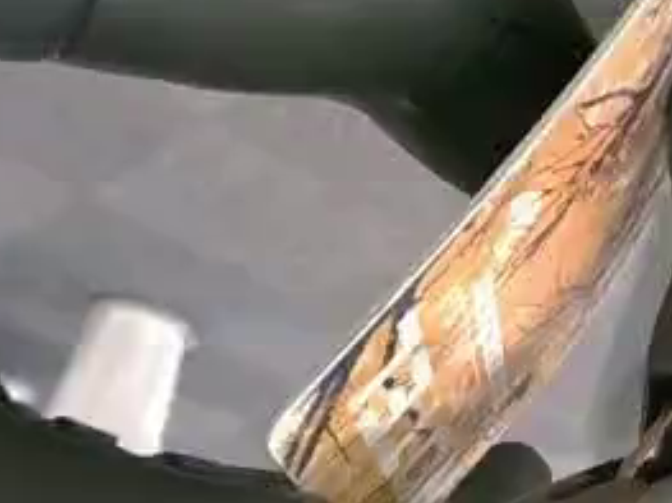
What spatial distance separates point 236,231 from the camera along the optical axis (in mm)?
2316

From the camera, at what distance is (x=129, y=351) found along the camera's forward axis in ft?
9.20

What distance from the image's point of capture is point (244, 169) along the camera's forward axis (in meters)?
2.09

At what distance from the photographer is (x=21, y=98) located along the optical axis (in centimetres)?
206.9

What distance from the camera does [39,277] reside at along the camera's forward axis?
110.94 inches
